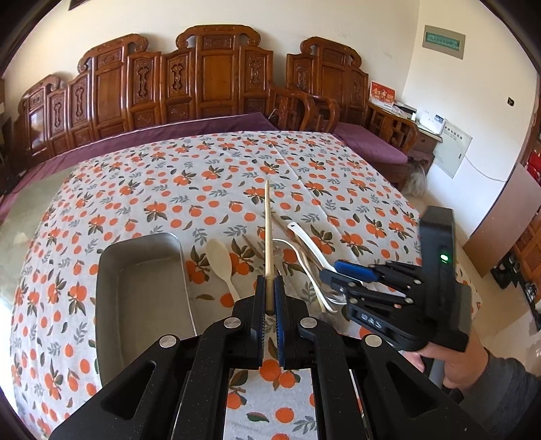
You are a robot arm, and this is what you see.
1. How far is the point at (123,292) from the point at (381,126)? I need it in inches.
roughly 65.5 in
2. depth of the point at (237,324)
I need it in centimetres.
roughly 7.8 cm
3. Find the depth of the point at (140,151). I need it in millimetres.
roughly 521 mm
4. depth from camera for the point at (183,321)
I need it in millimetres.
roughly 226 mm
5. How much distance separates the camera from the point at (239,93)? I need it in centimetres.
roughly 107.9 cm
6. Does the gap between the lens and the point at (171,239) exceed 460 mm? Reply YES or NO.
NO
